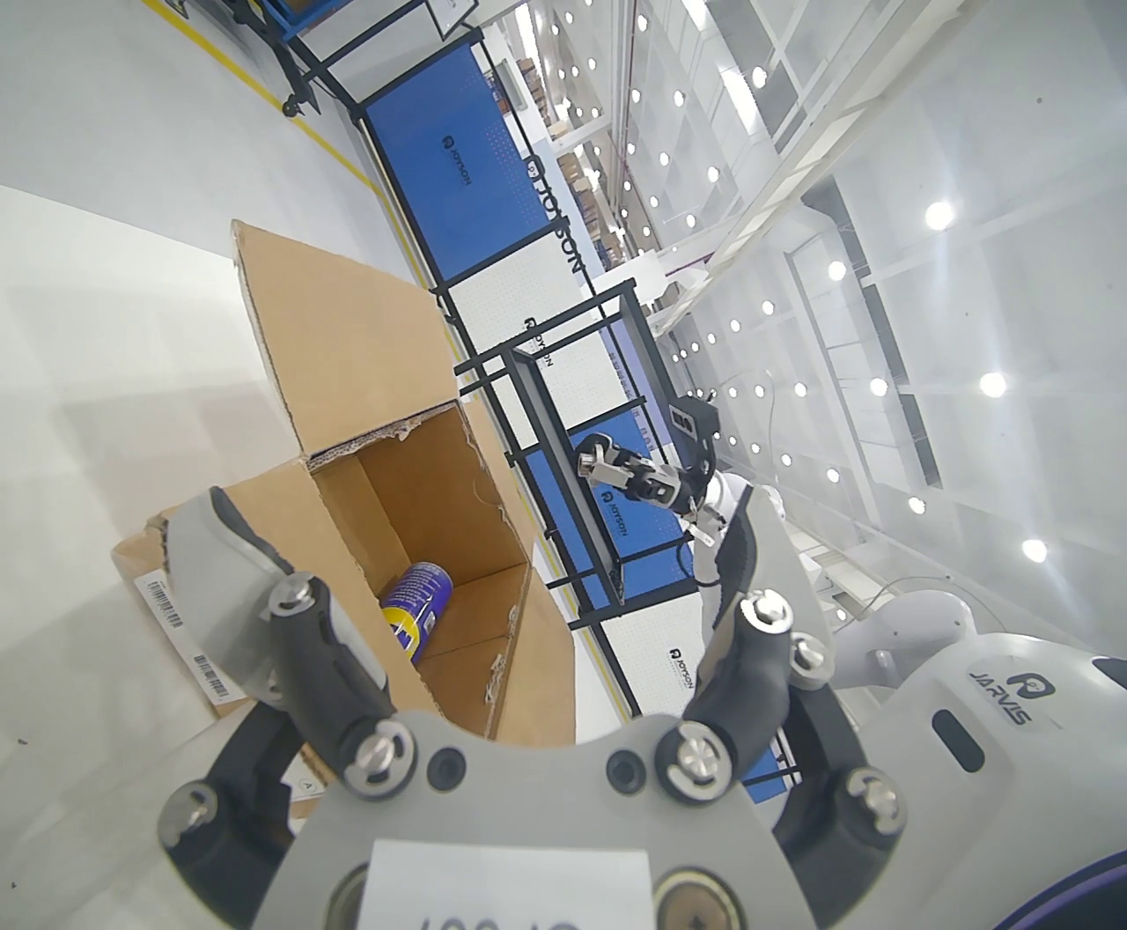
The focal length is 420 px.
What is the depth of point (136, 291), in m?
0.330
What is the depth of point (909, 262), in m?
3.676
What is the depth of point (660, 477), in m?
0.530
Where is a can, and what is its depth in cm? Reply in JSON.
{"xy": [412, 608], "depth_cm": 42.0}
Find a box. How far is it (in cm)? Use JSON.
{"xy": [401, 476], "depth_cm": 53.7}
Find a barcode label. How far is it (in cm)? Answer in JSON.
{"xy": [205, 676], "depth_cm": 26.3}
